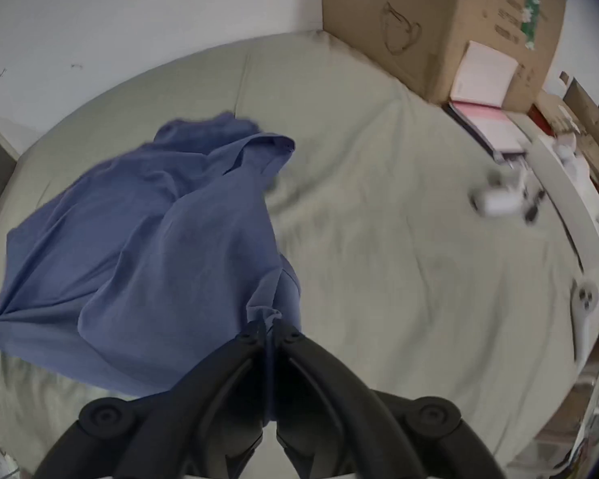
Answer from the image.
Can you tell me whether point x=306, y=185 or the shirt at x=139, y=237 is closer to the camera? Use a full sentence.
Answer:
Comparing point x=306, y=185 and the shirt at x=139, y=237, the smaller distance from the camera belongs to the shirt at x=139, y=237.
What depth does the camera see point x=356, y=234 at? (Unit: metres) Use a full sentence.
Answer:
From the look of it, point x=356, y=234 is 0.24m from the camera.
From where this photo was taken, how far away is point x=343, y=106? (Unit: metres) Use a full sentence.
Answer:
The camera is separated from point x=343, y=106 by 0.34m.
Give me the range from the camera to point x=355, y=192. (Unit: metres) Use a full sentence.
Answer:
In this image, the depth of point x=355, y=192 is roughly 0.26m.
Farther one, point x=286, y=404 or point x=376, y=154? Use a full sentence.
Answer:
From the camera's viewpoint, the farther of point x=286, y=404 and point x=376, y=154 is point x=376, y=154.
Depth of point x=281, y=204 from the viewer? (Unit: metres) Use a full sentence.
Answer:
The depth of point x=281, y=204 is 0.25m.
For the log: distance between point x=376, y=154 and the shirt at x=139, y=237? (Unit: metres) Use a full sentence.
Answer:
Measured point to point, point x=376, y=154 and the shirt at x=139, y=237 are 0.31m apart.
